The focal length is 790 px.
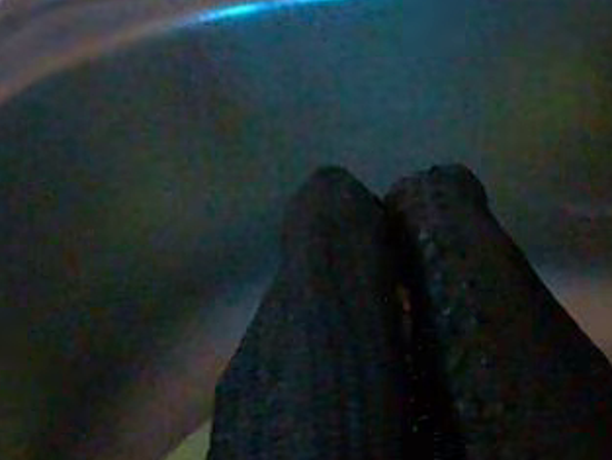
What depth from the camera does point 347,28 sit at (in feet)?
0.975

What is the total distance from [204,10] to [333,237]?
0.816 feet

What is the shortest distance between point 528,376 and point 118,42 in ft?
0.901

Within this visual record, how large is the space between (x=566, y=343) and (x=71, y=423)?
28.9cm

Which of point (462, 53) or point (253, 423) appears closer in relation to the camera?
point (253, 423)

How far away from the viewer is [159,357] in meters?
0.352

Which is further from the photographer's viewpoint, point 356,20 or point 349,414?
point 356,20

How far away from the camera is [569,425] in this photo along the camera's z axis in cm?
6.0

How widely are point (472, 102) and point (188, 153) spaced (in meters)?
0.117

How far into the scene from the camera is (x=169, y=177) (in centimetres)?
32.4

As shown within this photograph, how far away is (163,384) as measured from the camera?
1.151 ft

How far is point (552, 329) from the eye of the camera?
0.067 metres

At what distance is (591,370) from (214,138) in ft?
0.881

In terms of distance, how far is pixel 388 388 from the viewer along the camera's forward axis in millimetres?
64

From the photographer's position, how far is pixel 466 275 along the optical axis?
0.073m

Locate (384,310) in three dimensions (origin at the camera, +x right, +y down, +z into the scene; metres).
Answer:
(0.007, 0.007, 0.070)

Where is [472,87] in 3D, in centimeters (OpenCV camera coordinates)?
(6.5, -5.6, 29.9)

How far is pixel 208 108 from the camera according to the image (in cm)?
31.7

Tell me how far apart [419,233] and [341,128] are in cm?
24.2

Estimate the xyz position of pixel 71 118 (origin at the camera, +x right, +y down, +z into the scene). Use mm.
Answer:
(-91, -44, 304)
